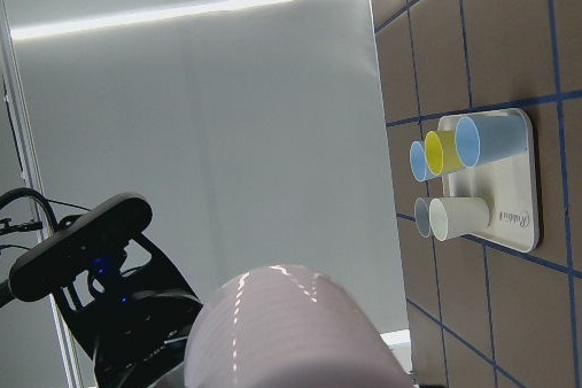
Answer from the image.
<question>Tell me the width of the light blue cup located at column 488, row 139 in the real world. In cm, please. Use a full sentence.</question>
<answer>The physical width of the light blue cup located at column 488, row 139 comes out to 6.6 cm.</answer>
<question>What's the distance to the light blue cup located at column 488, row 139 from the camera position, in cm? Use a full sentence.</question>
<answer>The estimated depth of the light blue cup located at column 488, row 139 from the camera is 75.6 cm.</answer>
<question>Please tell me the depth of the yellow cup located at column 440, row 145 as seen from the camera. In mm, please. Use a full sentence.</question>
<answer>Measured from the camera, the yellow cup located at column 440, row 145 is 892 mm away.</answer>
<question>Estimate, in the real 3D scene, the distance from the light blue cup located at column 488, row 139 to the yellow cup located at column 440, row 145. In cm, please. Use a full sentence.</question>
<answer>As the crow flies, the light blue cup located at column 488, row 139 to the yellow cup located at column 440, row 145 is 13.8 cm.</answer>
